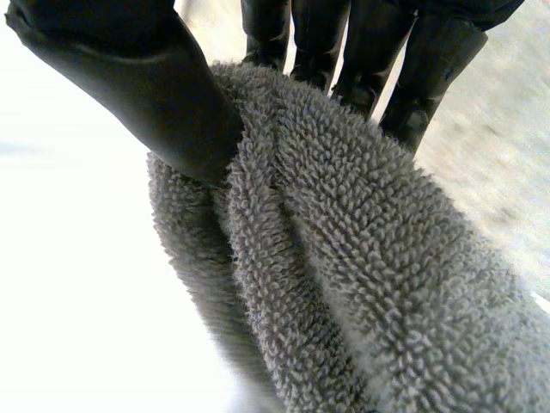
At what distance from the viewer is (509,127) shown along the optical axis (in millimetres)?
449

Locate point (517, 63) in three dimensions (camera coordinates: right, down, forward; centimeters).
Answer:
(31.8, -18.2, 43.4)

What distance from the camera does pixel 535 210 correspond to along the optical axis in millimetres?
445

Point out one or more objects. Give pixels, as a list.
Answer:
- towel (344,259)

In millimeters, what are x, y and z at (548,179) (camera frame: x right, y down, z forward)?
(356, -31, 432)

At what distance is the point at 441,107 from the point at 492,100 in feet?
0.21

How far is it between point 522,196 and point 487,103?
0.441ft

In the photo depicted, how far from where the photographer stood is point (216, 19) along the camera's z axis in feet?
2.44

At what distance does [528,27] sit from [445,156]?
18.3 cm

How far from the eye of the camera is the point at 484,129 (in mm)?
468

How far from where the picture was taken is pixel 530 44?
0.42 metres

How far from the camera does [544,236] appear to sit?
0.44 meters

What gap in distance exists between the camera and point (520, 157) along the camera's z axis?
44.7 centimetres

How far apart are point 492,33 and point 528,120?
12.4cm

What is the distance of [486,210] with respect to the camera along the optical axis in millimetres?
480
